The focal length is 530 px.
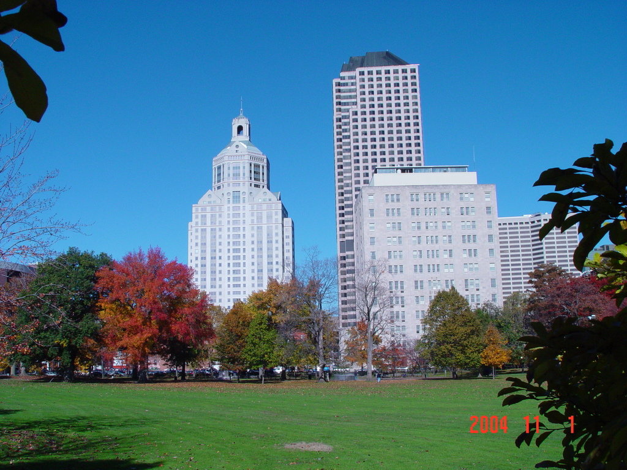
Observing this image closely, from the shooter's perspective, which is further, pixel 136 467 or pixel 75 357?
pixel 75 357

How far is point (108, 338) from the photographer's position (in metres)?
47.8

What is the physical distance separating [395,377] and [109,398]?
1926 inches

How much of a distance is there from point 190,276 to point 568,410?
163 feet

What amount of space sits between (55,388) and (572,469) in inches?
1555

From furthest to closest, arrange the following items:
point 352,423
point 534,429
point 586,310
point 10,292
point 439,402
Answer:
1. point 586,310
2. point 439,402
3. point 352,423
4. point 10,292
5. point 534,429

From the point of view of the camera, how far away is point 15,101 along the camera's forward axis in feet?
3.75

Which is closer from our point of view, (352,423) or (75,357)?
(352,423)

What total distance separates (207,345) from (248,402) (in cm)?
5216

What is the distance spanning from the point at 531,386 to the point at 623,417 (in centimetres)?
83

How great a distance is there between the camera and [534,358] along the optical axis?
2.26m

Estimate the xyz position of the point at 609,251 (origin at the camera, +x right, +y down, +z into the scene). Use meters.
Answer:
(1.55, 0.09, 2.78)

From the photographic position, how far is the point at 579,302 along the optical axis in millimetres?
59250

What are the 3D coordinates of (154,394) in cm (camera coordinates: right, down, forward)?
(-964, 968, 3219)

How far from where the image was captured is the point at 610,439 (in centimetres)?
187

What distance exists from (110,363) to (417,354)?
39.7 m

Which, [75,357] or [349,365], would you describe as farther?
[349,365]

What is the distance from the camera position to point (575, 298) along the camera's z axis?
2373 inches

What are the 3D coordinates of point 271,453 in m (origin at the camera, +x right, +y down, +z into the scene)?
(-0.95, 4.93, 11.99)

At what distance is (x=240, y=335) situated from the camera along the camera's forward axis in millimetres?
57500

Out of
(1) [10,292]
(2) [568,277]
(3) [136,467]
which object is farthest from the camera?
(2) [568,277]

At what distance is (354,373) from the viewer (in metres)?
79.2

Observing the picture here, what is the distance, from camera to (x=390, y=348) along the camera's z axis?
62.4 meters
